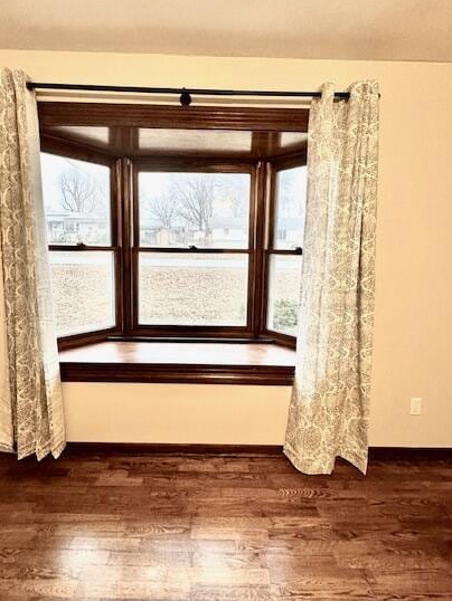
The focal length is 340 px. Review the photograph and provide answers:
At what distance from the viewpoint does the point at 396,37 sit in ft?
5.75

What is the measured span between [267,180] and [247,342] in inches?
49.7

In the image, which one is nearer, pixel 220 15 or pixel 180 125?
pixel 220 15

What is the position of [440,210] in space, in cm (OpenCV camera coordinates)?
(132, -56, 211)

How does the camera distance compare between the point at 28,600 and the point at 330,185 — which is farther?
the point at 330,185

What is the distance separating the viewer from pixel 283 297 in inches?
103

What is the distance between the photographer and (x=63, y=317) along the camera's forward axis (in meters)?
2.42

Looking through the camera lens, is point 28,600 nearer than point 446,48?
Yes

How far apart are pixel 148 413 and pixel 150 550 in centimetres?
79

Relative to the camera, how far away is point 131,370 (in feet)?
7.18

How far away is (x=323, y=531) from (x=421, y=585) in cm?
41

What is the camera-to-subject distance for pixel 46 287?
1.94 meters

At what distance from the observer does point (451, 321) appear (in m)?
2.23

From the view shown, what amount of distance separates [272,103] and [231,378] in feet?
5.61

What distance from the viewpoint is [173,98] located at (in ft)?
6.32

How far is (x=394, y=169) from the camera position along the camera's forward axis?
6.72 feet

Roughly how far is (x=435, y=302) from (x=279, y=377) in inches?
43.4

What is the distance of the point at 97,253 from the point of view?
251cm

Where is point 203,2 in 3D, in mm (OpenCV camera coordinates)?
(-107, -1388, 1487)

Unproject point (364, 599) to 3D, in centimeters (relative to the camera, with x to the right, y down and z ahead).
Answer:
(54, 117, 143)

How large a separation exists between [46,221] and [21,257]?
0.98ft
